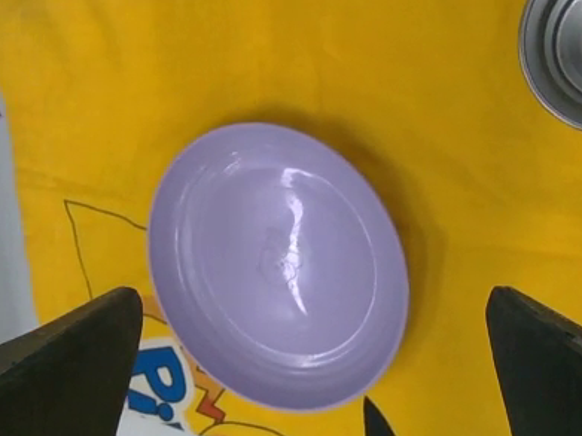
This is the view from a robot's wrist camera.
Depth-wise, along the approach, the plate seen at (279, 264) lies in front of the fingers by 15.5 cm.
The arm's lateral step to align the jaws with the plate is 2.9 cm to the left.
